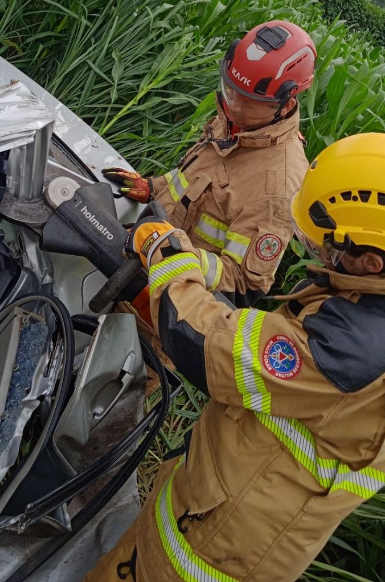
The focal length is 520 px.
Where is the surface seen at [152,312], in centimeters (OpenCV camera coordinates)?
(-9, 5, 121)

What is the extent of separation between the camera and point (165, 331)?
115cm

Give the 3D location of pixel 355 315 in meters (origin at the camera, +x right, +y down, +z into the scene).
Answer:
(0.32, 0.05, 1.02)

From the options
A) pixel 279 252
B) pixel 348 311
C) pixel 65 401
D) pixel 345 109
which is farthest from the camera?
pixel 345 109

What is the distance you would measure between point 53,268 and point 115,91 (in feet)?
5.57

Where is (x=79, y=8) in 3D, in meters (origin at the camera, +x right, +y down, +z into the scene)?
(-0.61, -1.52, 2.81)

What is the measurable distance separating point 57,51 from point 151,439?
2.45 meters

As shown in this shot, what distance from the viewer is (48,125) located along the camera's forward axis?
1.27m

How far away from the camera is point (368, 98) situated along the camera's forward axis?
123 inches

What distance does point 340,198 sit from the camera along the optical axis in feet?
3.60

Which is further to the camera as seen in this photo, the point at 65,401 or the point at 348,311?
the point at 65,401

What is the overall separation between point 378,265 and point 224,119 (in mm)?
1176

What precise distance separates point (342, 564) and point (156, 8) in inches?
116

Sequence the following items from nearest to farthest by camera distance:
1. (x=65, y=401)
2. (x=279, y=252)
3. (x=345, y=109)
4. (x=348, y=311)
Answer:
1. (x=348, y=311)
2. (x=65, y=401)
3. (x=279, y=252)
4. (x=345, y=109)

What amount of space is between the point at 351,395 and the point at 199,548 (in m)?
0.55

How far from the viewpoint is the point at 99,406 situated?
1.25m

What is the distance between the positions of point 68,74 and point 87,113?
238 millimetres

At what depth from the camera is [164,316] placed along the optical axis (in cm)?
116

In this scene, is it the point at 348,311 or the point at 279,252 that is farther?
the point at 279,252

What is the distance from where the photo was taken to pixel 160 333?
46.4 inches

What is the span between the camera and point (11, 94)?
1335 millimetres

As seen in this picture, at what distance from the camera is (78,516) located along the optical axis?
4.48 feet
